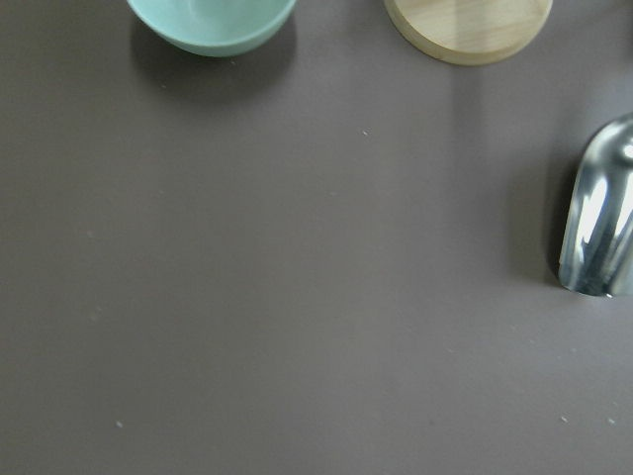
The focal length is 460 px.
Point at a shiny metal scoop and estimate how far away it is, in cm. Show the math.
Position in the image: (596, 254)
Endpoints: (595, 136), (595, 295)
Apparent size = 295 − 136 = 159 px
Actual size ≈ 12.7 cm
Distance from the camera = focal length × actual size / apparent size = 460 × 12.7 / 159 = 36.7 cm
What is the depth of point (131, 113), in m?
0.370
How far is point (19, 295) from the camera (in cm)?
35.1
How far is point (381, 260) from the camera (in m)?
0.369
